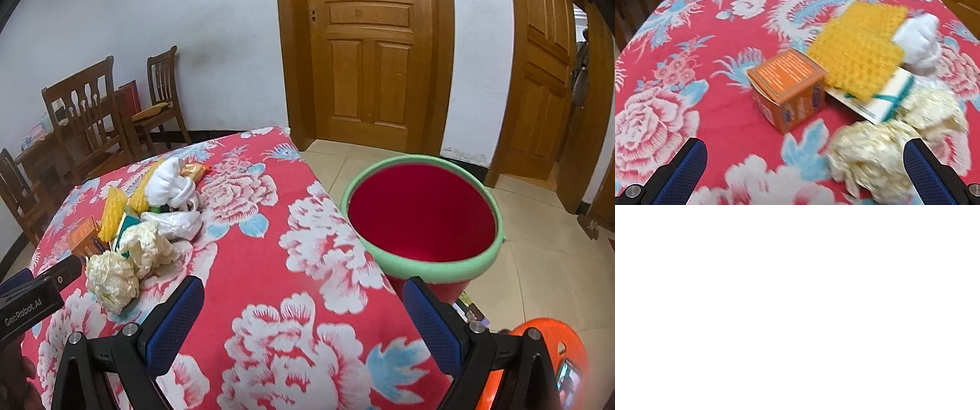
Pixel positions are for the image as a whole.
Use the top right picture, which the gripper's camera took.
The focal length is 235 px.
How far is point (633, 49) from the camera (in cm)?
27.5
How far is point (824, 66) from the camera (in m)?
0.202
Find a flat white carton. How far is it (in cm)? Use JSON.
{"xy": [884, 101], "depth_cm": 17.1}
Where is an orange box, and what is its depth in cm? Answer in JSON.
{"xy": [787, 88], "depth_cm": 17.4}
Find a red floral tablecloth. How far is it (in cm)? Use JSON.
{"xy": [661, 101], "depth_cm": 21.2}
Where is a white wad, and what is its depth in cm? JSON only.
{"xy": [920, 43], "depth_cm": 20.8}
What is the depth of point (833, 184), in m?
0.163
